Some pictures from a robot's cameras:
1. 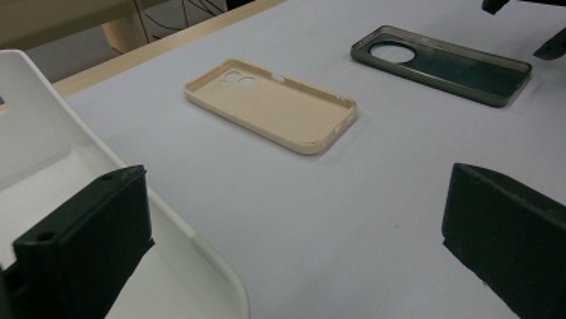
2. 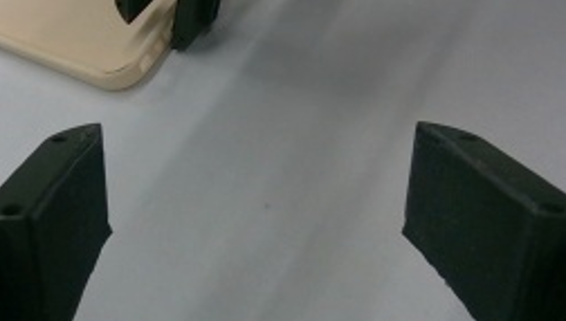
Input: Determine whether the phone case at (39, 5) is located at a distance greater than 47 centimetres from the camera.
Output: no
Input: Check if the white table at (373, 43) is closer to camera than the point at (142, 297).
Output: no
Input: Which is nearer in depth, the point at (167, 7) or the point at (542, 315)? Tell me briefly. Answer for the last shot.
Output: Pretty sure it's the point at (542, 315).
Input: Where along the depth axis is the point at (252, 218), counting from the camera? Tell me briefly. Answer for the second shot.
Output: Around 18.6 centimetres.
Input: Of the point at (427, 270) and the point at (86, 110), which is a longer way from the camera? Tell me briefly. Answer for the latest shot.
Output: Farther: the point at (86, 110)
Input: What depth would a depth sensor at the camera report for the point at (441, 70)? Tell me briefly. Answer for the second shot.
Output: Estimated at 21.3 centimetres.
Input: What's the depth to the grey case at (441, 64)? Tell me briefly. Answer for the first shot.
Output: Around 36.1 centimetres.
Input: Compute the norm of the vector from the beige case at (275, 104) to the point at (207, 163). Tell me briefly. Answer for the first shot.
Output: About 9.7 centimetres.
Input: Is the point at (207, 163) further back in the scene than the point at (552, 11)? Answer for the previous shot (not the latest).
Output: no
